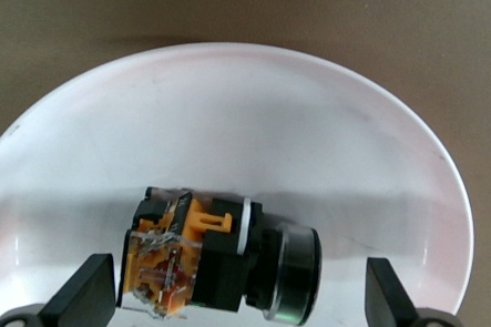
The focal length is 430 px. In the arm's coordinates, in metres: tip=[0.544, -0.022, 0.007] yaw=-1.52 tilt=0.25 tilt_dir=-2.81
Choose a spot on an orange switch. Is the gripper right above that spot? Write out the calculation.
Orange switch: at (220, 256)
Spot straight below the gripper: (243, 267)
Offset right in the image ≈ -0.007 m
Offset up in the image ≈ 0.019 m
Image right, in the arm's axes = (cos(yaw), sin(yaw)) = (cos(-1.52), sin(-1.52)) = (0.051, -0.999)
Image up, in the arm's axes = (-sin(yaw), cos(yaw)) = (0.999, 0.051)
Move = offset right · image right + offset up · image up = -0.007 · (0.051, -0.999) + 0.019 · (0.999, 0.051) = (0.019, 0.008) m
New position = tip + move = (0.544, -0.022) + (0.019, 0.008) = (0.563, -0.014) m
Distance to move = √(0.019² + 0.008²) = 0.021 m
Lined up (within 0.02 m)? 0.021 ≥ 0.02, so no
